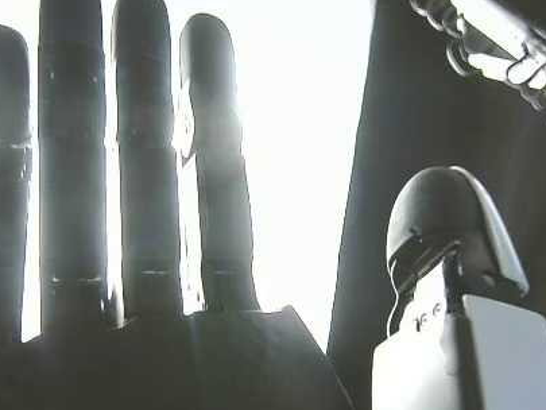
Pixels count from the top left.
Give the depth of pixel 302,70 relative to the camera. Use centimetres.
~47.3cm
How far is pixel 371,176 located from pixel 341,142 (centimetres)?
~6.9cm
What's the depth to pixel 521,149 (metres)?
~0.652m
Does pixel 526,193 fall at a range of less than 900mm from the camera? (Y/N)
Y
